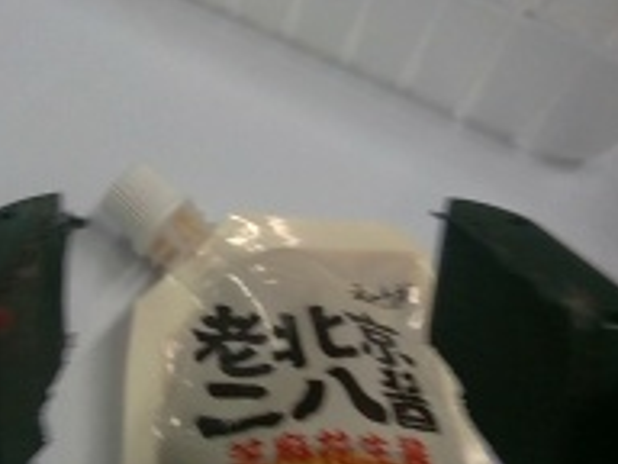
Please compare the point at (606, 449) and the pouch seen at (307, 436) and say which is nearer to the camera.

The point at (606, 449)

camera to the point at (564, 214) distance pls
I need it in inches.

10.7 inches

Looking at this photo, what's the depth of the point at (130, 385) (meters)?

0.154 meters

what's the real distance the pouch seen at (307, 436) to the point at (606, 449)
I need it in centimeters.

8.1 centimeters

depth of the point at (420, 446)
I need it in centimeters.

16.2 centimeters

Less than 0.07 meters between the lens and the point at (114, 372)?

Nope

